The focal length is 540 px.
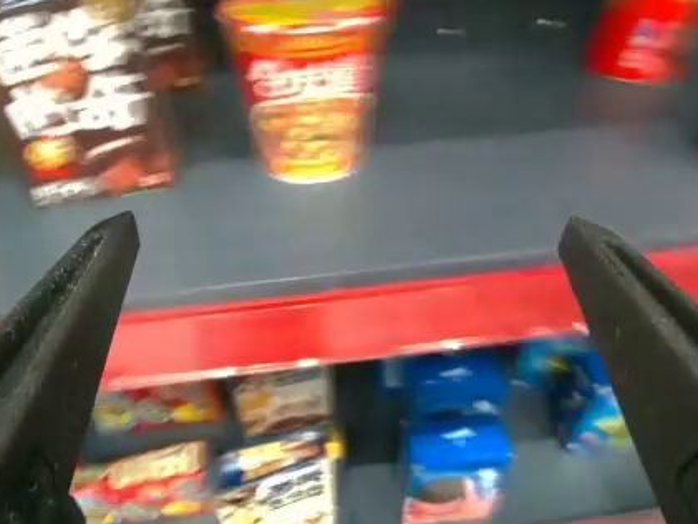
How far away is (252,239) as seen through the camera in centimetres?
31.4

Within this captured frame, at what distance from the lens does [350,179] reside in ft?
1.185

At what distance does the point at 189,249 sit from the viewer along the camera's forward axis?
30.6cm

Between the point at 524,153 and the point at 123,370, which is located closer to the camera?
the point at 123,370

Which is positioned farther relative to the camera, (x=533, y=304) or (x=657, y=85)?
(x=657, y=85)

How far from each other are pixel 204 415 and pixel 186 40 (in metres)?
0.377

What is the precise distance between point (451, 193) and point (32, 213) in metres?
0.265

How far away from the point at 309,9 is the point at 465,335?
19.4cm

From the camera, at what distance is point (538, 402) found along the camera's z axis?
684 millimetres

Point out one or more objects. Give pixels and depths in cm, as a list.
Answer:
- brown box [73, 100]: 28.6 cm
- noodle cup [309, 67]: 28.9 cm

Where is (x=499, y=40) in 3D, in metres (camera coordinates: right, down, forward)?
(0.141, -0.210, 0.528)

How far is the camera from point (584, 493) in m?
0.617

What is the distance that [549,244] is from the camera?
0.324 meters

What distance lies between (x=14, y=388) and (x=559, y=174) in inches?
14.22

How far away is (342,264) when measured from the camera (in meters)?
0.301

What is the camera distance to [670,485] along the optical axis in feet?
0.294

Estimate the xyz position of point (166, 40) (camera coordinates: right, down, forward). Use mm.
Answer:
(-143, -173, 414)

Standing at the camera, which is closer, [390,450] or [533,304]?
[533,304]
